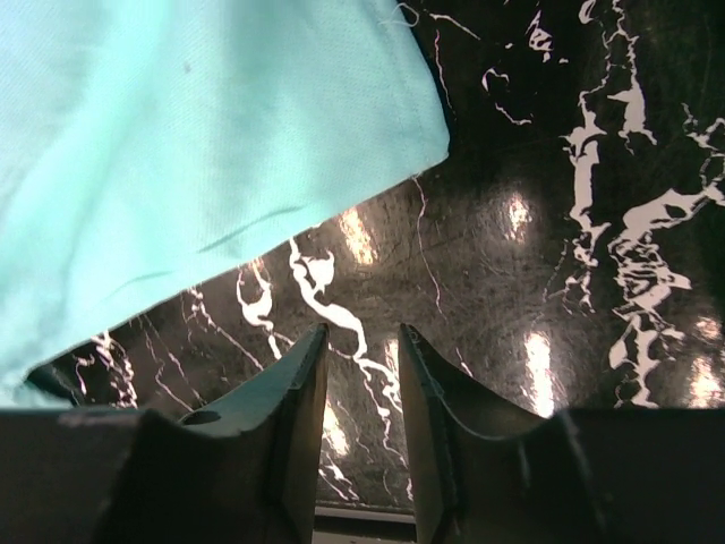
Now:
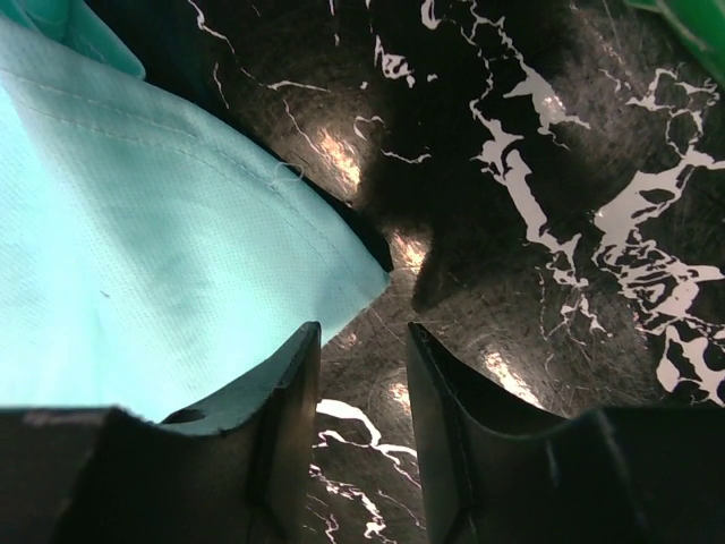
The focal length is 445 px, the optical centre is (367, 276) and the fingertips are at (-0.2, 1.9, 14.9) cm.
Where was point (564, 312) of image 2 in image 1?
[568, 282]
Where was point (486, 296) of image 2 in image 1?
[516, 251]
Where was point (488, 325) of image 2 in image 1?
[506, 276]
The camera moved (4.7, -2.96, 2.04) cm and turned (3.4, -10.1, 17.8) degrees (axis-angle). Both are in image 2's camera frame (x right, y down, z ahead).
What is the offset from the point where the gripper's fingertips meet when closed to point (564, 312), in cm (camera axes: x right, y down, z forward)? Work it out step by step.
Match in image 1: (568, 282)
Lens distortion: small
With the camera's turn undone = (568, 282) rotated by (-3.4, 10.1, -17.8) degrees = (665, 229)
Shift in x = 665 - 564 = 101 px
Pixels from centre = 665 - 367 = 298 px
Depth = (focal length × move right - pixels from centre × move ahead) / shift = (445 × 4.7 - 298 × 2.04) / 101 = (2091.5 - 607.92) / 101 = 1483.58 / 101 = 14.7 cm
Right of the camera = (x - centre x) × depth / focal length = (564 - 367) × 14.7 / 445 = 6.5 cm
Down from the camera = (y - centre y) × depth / focal length = (312 - 276) × 14.7 / 445 = 1.2 cm
From the fingertips = (right, down, depth) - fingertips = (6.5, 1.2, 14.7) - (-0.2, 1.9, 14.9) = (6.7, -0.7, -0.2) cm
Between the fingers? no
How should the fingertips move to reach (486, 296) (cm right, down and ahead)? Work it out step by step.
Match in image 1: (516, 251)
Lens distortion: small
With the camera's turn undone = (516, 251) rotated by (-3.4, 10.1, -17.8) degrees = (595, 216)
Shift in x = 595 - 486 = 109 px
Pixels from centre = 595 - 367 = 228 px
Depth = (focal length × move right - pixels from centre × move ahead) / shift = (445 × 4.7 - 228 × 2.04) / 109 = (2091.5 - 465.12) / 109 = 1626.38 / 109 = 14.9 cm
Right of the camera = (x - centre x) × depth / focal length = (486 - 367) × 14.9 / 445 = 4.0 cm
Down from the camera = (y - centre y) × depth / focal length = (296 - 276) × 14.9 / 445 = 0.7 cm
From the fingertips = (right, down, depth) - fingertips = (4.0, 0.7, 14.9) - (-0.2, 1.9, 14.9) = (4.2, -1.2, 0.0) cm
Between the fingers? maybe
